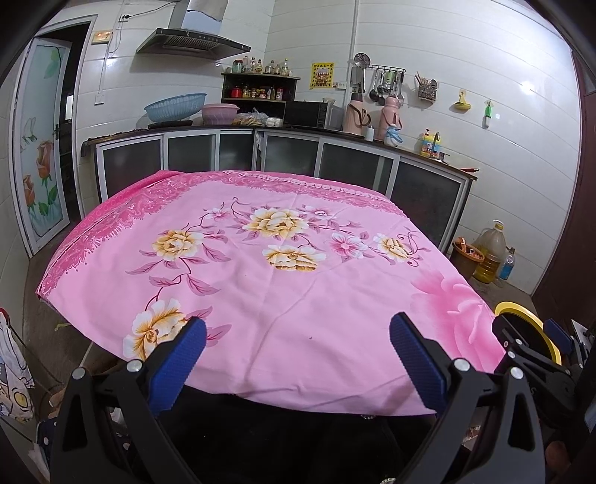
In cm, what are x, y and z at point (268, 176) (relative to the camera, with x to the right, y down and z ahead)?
(-10.9, -28.6, 81.1)

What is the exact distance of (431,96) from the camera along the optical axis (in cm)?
130.2

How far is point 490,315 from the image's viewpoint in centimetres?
28.0

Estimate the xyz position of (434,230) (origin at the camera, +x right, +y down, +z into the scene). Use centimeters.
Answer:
(90.7, -15.3, 133.1)

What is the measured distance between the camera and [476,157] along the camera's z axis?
4.354 ft

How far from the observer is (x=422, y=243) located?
0.500 metres

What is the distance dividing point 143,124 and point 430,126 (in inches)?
95.40

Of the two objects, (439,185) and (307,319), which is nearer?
(307,319)

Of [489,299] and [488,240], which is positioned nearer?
[489,299]

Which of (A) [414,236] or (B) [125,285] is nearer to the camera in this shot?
(B) [125,285]

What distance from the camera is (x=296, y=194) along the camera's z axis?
664 mm

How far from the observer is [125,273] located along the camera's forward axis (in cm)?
26.0

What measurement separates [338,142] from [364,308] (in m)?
1.477

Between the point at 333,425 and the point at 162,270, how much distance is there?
0.286 metres

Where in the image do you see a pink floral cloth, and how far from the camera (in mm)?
(260, 298), 272 mm

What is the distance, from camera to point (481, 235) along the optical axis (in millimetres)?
1483

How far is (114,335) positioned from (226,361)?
5.63 inches

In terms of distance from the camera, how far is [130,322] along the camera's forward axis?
0.203 m
